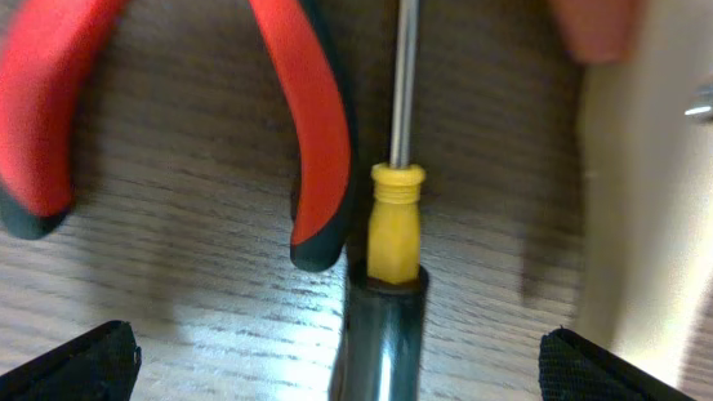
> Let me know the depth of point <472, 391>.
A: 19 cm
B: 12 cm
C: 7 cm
B: 12 cm
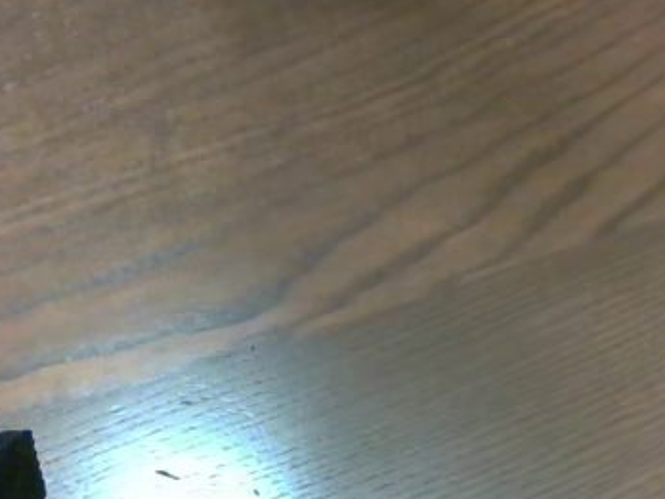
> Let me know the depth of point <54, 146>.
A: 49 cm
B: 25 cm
B: 25 cm
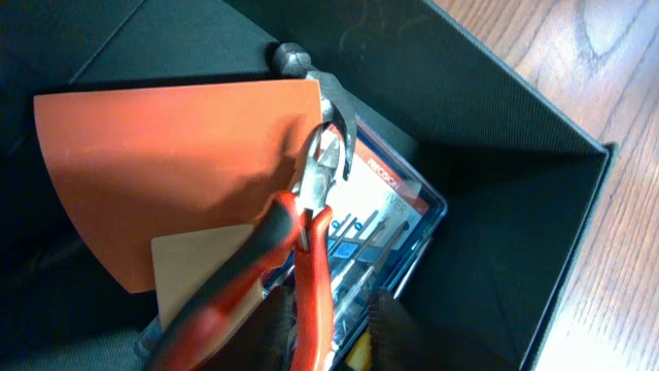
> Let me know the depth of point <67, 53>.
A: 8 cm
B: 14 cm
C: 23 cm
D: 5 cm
B: 14 cm
